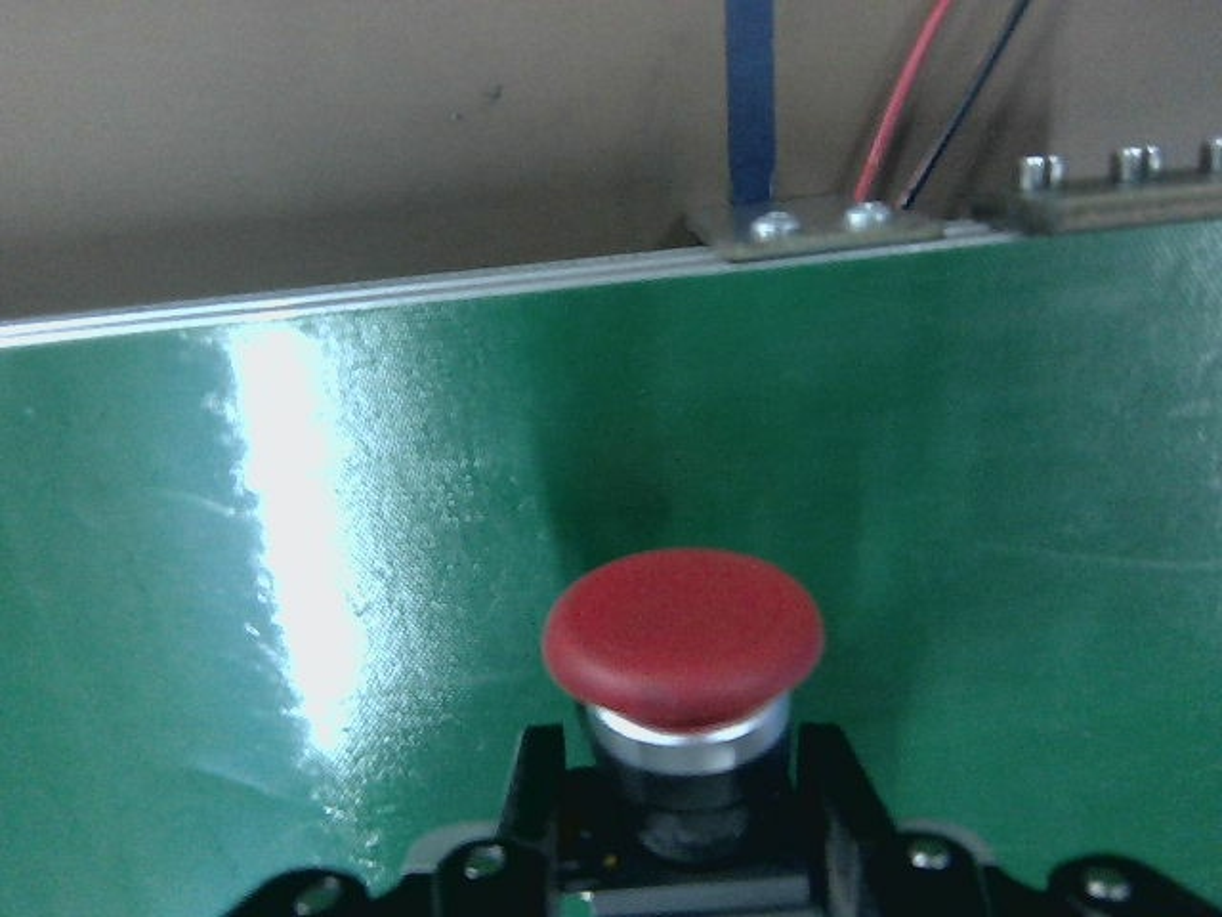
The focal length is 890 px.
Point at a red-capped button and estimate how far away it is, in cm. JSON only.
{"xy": [680, 639], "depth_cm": 12.5}
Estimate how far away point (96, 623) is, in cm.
16.2
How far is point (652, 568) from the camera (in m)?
0.137
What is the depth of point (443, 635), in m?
0.161
